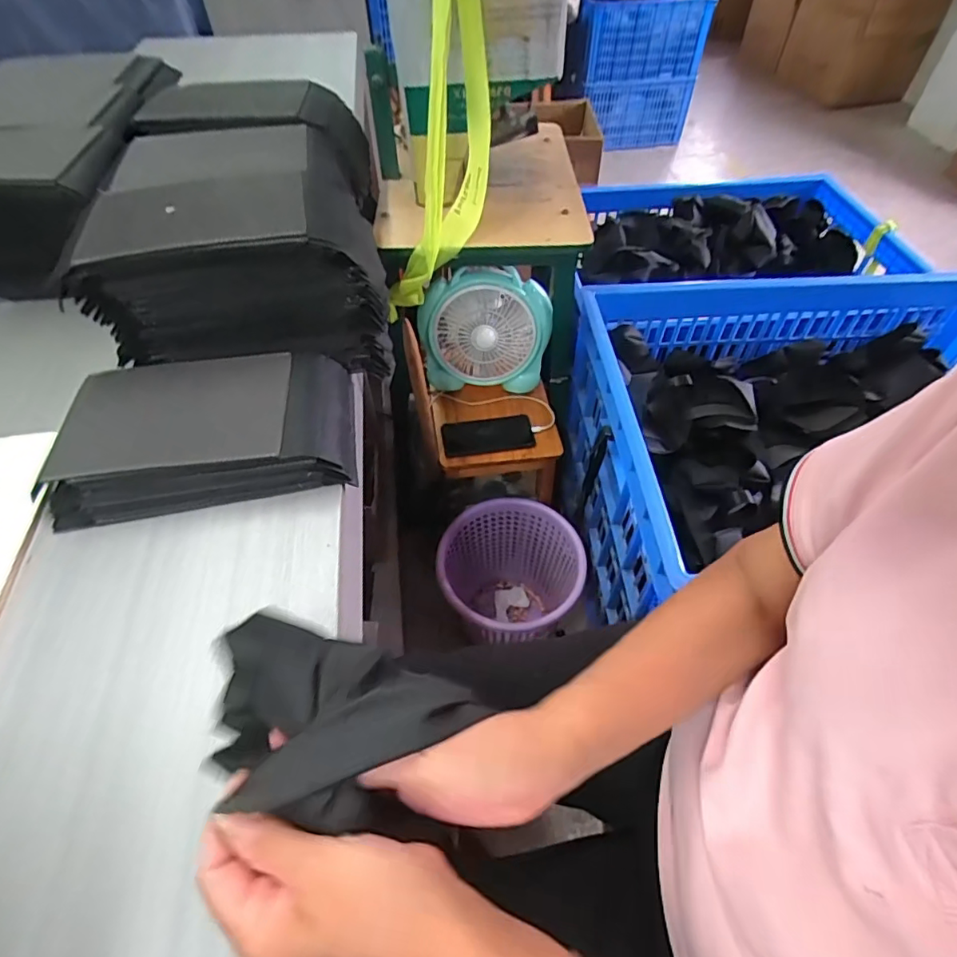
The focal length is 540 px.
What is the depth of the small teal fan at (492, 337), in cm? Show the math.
Endpoints: (417, 328), (552, 328)
Physical size ≈ 25.6 cm
Size in pixels = 552 - 417 = 135 px
Distance = focal length * physical size / size in pixels = 540 * 25.6 / 135 = 102.4 cm
